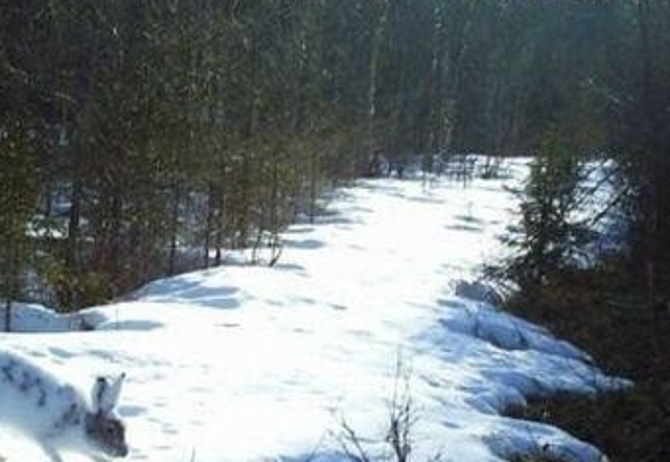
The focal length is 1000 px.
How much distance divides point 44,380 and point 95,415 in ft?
1.37

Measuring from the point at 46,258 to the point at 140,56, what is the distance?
7.39 metres

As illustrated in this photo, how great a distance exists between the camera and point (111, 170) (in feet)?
57.0

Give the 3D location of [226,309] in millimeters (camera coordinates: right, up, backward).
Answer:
(-1515, -1102, -13966)

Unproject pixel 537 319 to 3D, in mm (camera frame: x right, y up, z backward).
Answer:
(3346, -1495, -17267)

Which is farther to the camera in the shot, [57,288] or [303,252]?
[303,252]

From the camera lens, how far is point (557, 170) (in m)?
19.0

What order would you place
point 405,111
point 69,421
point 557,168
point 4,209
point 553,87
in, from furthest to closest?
point 553,87, point 405,111, point 557,168, point 4,209, point 69,421

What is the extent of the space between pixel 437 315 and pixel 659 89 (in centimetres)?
558

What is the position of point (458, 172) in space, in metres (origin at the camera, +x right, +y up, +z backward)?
(5.92, 2.82, -50.22)

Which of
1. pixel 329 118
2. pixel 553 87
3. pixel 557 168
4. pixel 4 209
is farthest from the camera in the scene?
pixel 553 87

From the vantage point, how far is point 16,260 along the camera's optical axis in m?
12.7

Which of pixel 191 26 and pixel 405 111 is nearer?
pixel 191 26

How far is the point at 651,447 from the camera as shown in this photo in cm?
1031

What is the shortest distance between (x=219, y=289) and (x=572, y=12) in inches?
2451

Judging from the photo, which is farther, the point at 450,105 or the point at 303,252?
the point at 450,105

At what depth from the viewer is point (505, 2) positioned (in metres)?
75.2

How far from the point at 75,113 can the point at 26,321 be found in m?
6.79

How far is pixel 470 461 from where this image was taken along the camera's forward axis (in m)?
8.18

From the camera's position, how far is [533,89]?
67670mm

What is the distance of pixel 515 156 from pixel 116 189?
5177 centimetres

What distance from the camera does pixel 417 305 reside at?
16.0 meters

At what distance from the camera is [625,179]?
15.9 metres
